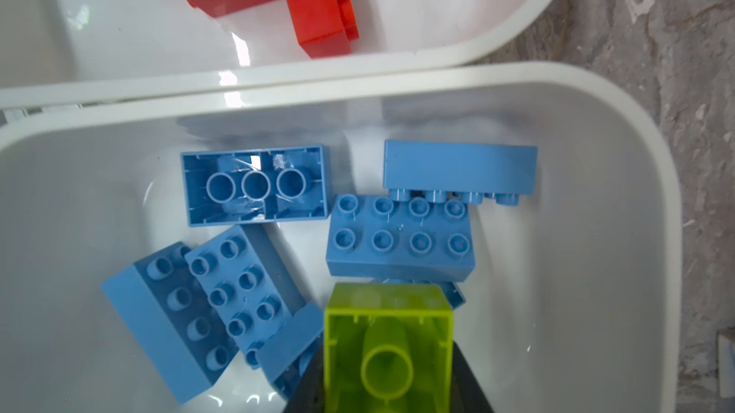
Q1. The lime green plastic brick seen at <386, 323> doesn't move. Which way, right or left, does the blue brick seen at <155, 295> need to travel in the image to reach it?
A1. right

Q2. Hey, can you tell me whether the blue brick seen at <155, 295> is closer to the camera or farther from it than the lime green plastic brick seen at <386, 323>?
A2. farther

